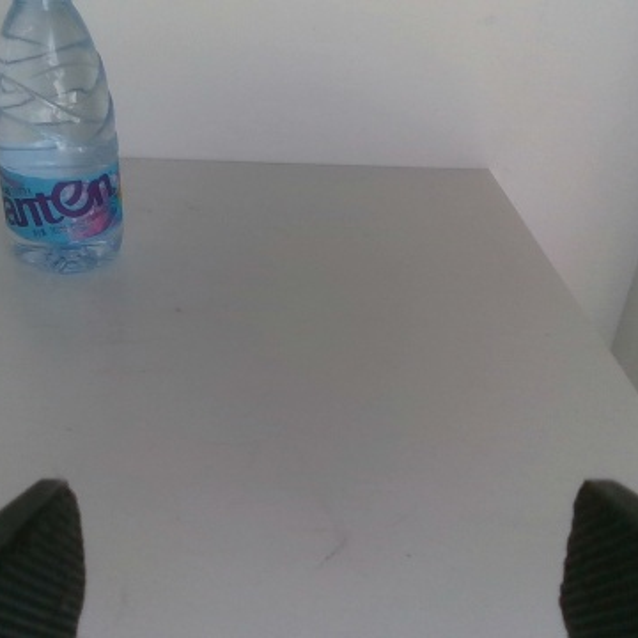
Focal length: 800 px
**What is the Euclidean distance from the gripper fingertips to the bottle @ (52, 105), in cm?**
About 36.2 cm from the bottle @ (52, 105).

